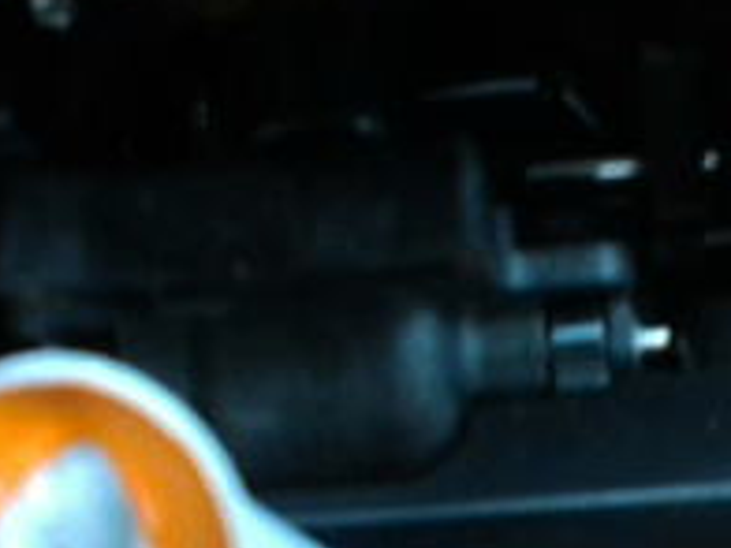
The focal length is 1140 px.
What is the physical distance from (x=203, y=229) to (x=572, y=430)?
0.037m

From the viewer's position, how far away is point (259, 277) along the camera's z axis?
73 mm

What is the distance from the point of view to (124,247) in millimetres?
75

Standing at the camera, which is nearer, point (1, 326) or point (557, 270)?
point (557, 270)

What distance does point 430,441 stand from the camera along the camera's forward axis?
0.311ft

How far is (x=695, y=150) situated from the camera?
0.108 meters

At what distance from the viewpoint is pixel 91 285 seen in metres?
0.074

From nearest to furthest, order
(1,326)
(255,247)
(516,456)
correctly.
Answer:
(255,247) < (516,456) < (1,326)

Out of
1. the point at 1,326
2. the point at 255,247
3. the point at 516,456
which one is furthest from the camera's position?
the point at 1,326

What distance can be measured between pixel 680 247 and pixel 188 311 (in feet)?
0.159

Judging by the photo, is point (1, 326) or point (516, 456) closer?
point (516, 456)

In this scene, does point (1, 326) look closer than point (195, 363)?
No

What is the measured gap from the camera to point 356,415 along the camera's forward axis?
0.308ft

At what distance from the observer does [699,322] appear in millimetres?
100

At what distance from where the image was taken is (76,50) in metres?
0.121

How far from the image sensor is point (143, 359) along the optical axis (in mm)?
102

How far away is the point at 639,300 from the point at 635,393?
0.038 ft

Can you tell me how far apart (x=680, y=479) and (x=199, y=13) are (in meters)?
0.055

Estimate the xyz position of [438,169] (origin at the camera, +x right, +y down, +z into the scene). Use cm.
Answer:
(0.5, -0.7, 7.4)

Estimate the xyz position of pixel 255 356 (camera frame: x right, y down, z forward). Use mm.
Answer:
(-9, 7, 96)

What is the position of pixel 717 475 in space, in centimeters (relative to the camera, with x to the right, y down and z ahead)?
(2.8, 1.6, 9.0)
